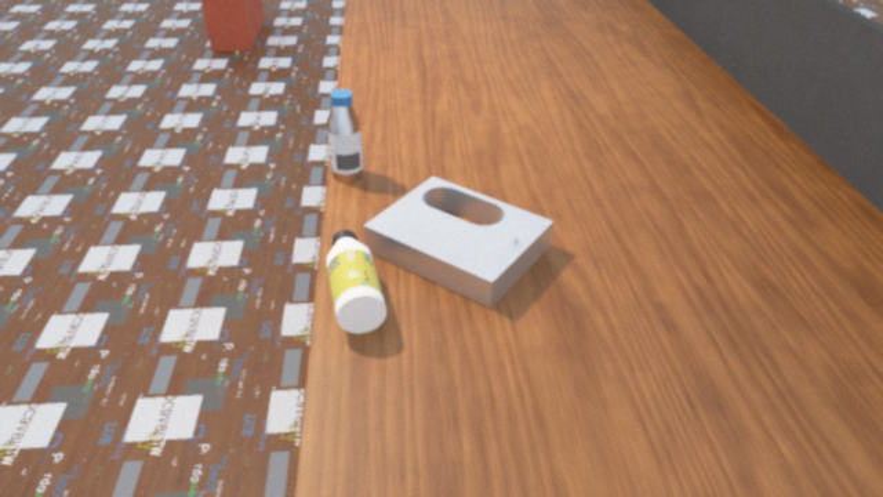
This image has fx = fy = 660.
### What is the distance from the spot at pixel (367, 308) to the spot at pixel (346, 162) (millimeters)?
313

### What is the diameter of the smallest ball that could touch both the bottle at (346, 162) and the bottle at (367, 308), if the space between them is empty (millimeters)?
174

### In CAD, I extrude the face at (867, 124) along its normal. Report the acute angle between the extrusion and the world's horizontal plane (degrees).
0

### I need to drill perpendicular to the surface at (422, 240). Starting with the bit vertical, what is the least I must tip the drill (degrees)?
0

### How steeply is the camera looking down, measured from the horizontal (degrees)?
37

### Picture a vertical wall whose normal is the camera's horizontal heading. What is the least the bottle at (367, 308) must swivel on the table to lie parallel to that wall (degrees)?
76

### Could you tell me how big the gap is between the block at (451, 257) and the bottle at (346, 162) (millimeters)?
117

